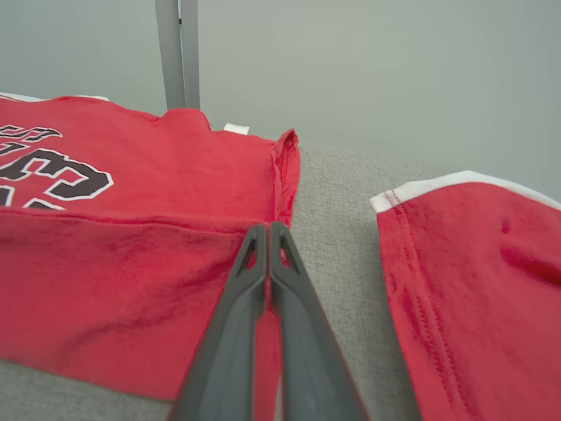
Is the camera closer to the spot at 512,322 than to the spot at 539,69? Yes or no? Yes.
From where this photo was taken, how far away is the spot at 24,171? Approximately 184 millimeters.
What's the depth to the spot at 442,371? Approximately 116 millimeters.
